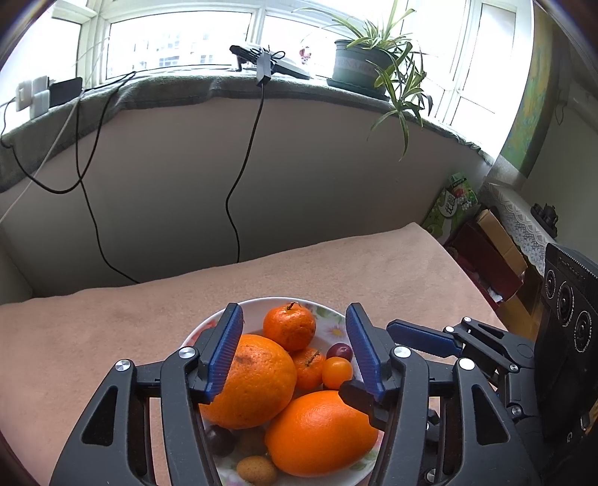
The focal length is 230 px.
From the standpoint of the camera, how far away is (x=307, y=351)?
0.166 meters

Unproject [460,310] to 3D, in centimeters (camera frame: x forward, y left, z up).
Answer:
(26.4, -24.3, -9.0)

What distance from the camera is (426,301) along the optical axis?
26.7 centimetres

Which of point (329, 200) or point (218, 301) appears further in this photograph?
point (329, 200)

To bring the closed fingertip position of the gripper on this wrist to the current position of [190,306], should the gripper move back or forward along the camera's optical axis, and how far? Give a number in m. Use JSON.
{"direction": "forward", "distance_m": 0.078}

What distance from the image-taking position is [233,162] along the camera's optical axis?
12.22 inches

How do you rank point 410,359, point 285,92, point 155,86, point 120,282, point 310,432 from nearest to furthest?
point 410,359, point 310,432, point 155,86, point 285,92, point 120,282

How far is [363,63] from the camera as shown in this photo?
1.050 feet

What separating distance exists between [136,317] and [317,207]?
37.1 centimetres

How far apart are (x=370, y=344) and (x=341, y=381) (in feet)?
0.257

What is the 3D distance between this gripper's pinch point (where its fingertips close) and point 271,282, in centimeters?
12.2

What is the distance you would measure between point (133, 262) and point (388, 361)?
16.13 inches

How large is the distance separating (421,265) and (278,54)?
1.490 ft

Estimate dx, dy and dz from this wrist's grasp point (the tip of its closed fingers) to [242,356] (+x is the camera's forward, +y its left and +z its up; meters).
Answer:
(-0.009, 0.030, -0.028)

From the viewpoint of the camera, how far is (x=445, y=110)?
52.93 inches

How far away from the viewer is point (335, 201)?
46.8 centimetres

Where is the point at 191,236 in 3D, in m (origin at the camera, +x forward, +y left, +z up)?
(0.360, 0.173, 0.019)

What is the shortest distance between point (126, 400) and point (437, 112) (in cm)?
217.0

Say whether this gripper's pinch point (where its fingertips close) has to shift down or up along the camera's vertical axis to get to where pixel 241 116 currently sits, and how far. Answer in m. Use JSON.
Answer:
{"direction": "up", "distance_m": 0.214}

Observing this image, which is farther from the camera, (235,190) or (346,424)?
(235,190)

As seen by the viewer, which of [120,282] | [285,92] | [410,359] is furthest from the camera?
[120,282]

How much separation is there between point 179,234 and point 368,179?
394 mm

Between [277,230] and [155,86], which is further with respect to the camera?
[277,230]

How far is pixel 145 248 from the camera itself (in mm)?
326

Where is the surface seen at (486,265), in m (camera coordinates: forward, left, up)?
(0.566, -0.640, -0.056)

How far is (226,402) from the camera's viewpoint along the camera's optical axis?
10.1 centimetres

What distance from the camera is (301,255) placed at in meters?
0.287
